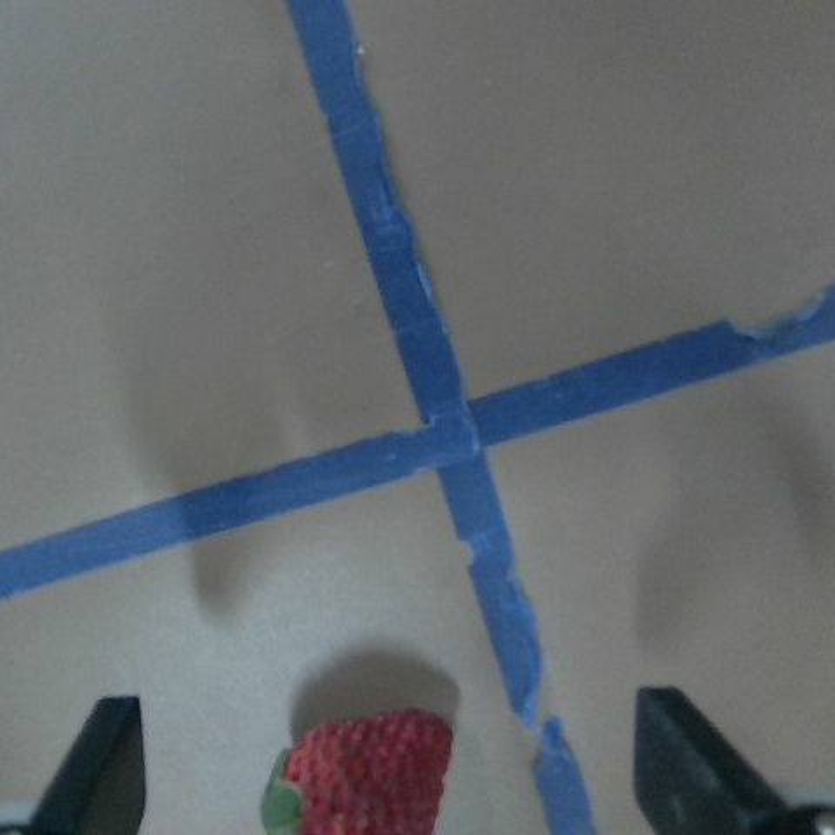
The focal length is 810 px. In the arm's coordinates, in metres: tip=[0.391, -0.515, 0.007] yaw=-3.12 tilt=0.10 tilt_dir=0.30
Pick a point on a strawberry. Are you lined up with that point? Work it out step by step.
Strawberry: at (360, 774)
Going straight down, the gripper lands at: (383, 711)
Offset right in the picture ~ -0.004 m
Offset up in the picture ~ -0.006 m
Picture right, in the arm's axes = (cos(yaw), sin(yaw)) = (cos(-3.12), sin(-3.12)) = (-1.000, -0.022)
Picture up, in the arm's axes = (-sin(yaw), cos(yaw)) = (0.022, -1.000)
Move = offset right * picture right + offset up * picture up = -0.004 * (-1.000, -0.022) + (-0.006) * (0.022, -1.000) = (0.004, 0.006) m
Goal = tip + move = (0.391, -0.515) + (0.004, 0.006) = (0.395, -0.509) m
Length of the move = sqrt(0.004**2 + 0.006**2) = 0.007 m
Lined up (within 0.02 m)? 0.007 < 0.02, so yes
